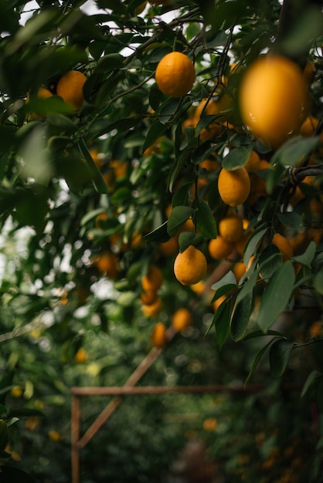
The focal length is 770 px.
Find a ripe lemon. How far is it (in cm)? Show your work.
Position in the image: (273, 98)
Opposite edges: (272, 146), (274, 55)
Size in pixels = √((274 - 272)² + (146 - 55)²) = 91 px
Real size ≈ 9.2 cm
Depth = focal length × real size / size in pixels = 770 × 9.2 / 91 = 77.8 cm
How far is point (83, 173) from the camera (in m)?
0.659
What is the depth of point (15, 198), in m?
0.700
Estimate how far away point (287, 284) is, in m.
0.800
